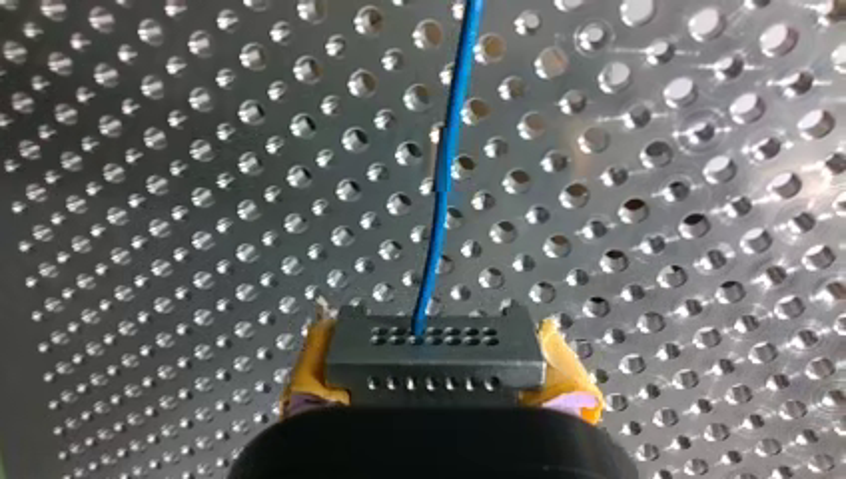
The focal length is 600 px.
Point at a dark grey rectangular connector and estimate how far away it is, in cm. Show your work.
Position in the image: (471, 364)
Opposite edges: (328, 357), (541, 357)
Size in pixels = 541 - 328 = 213 px
True size ≈ 4.1 cm
Depth = focal length * true size / size in pixels = 600 * 4.1 / 213 = 11.5 cm
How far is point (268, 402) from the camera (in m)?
0.290
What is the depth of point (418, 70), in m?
0.200
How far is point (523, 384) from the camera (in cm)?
11.3
